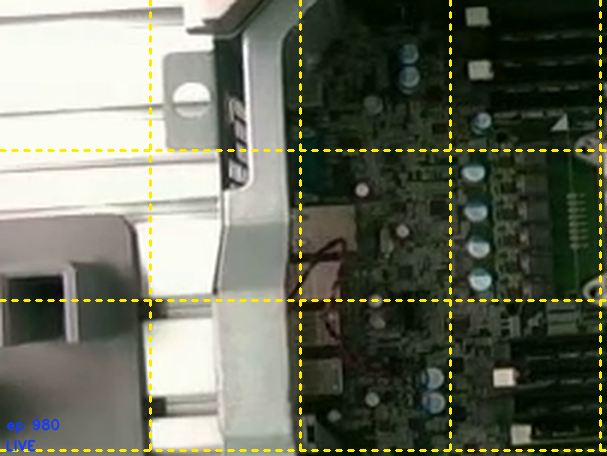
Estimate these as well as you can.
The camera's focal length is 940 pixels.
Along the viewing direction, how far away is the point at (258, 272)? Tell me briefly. Close to 21.7 centimeters.
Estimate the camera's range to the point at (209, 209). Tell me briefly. I'd say 38.9 centimeters.
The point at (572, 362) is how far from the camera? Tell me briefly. It's 34.9 centimeters away.
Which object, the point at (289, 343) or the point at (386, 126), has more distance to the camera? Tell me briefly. The point at (386, 126), by depth.
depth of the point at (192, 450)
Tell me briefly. Depth: 38.4 centimeters.
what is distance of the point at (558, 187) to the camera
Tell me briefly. Close to 35.5 centimeters.
